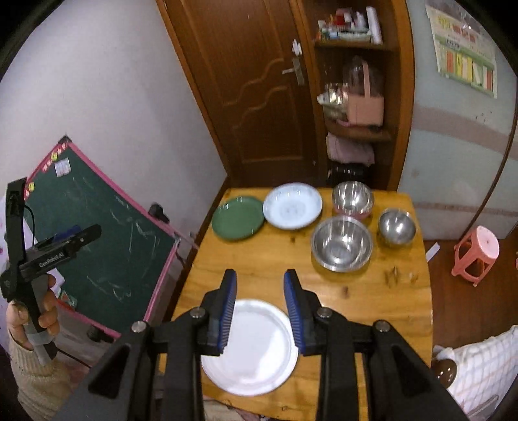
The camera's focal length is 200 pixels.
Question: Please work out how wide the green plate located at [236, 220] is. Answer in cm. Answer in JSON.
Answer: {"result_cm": 17.0}

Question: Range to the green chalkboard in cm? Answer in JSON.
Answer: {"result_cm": 54.5}

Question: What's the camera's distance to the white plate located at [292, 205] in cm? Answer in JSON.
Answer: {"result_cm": 60.0}

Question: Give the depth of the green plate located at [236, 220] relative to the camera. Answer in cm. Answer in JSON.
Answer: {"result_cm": 62.2}

